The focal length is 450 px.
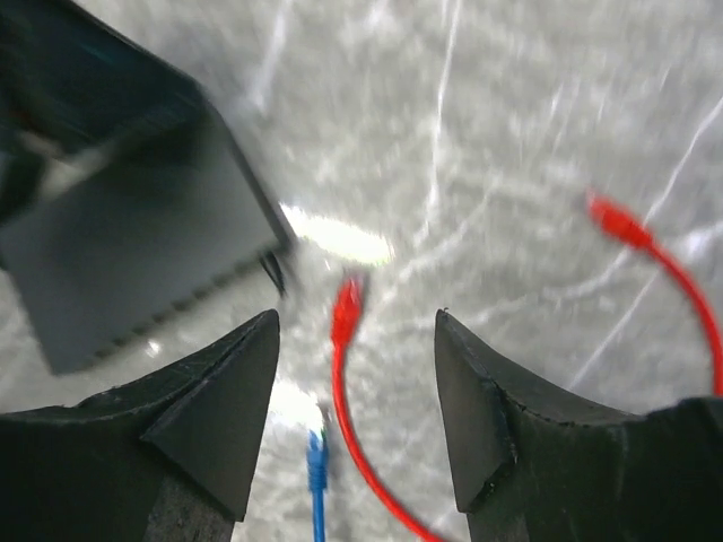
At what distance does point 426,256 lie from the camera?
0.836ft

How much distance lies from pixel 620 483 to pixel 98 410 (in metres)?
0.07

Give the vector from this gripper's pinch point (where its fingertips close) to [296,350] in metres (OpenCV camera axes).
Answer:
(-0.038, 0.030, 0.113)

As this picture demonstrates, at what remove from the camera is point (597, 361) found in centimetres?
23.7

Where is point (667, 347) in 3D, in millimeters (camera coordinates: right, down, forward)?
(157, 41, 232)

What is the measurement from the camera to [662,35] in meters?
0.24

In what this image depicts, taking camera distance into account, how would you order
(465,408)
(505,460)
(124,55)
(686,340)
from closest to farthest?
(505,460) → (465,408) → (124,55) → (686,340)

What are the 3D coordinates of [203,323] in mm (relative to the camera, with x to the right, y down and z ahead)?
(-102, 34, 272)

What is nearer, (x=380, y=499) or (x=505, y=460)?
(x=505, y=460)

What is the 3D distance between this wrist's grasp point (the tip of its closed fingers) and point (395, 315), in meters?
0.11

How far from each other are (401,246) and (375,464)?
125mm

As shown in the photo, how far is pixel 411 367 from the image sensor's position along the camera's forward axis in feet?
0.82

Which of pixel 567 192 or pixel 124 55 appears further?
pixel 567 192

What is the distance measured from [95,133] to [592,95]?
0.26 m

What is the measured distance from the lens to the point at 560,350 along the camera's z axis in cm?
24.0

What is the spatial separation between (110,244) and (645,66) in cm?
32.0

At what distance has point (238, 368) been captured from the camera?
106 mm

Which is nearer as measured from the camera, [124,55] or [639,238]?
[124,55]

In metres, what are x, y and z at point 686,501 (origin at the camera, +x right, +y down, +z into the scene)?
(0.025, 0.018, 0.035)

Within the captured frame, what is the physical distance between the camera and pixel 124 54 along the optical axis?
208mm

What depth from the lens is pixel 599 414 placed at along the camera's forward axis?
64mm

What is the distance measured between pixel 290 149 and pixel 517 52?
14.5 cm

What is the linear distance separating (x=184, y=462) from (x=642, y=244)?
240 mm

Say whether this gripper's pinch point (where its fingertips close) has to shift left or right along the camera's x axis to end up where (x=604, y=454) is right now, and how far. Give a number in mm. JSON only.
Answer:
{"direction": "right", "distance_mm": 30}

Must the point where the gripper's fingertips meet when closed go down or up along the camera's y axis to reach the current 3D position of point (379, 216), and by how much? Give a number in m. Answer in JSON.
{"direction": "up", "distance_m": 0.049}

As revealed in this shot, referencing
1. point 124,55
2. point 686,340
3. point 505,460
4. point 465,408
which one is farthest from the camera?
point 686,340

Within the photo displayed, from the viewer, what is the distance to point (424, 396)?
0.25 metres
